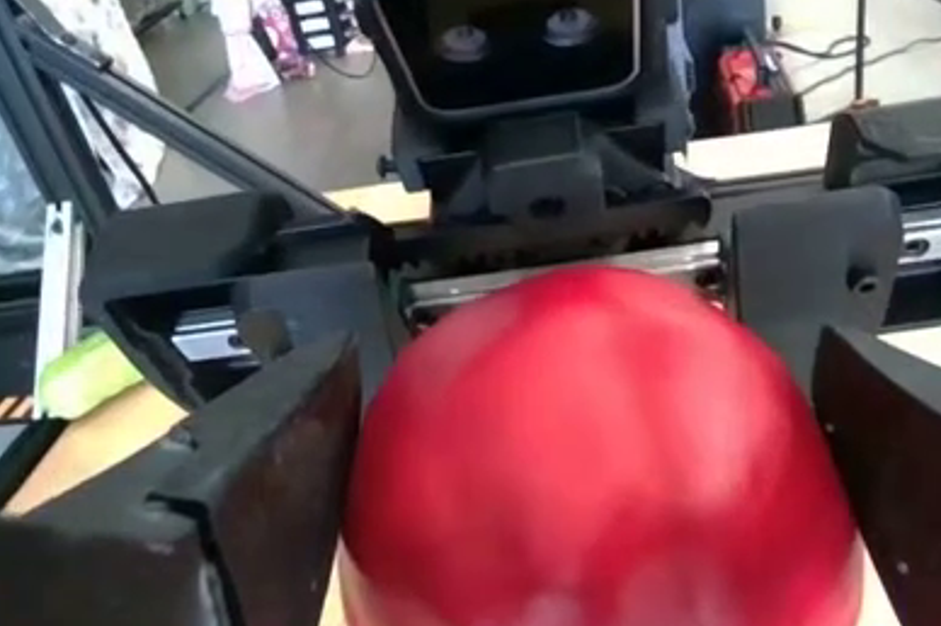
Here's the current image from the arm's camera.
The distance separating the red tomato from the fingertips is 0.032 m.
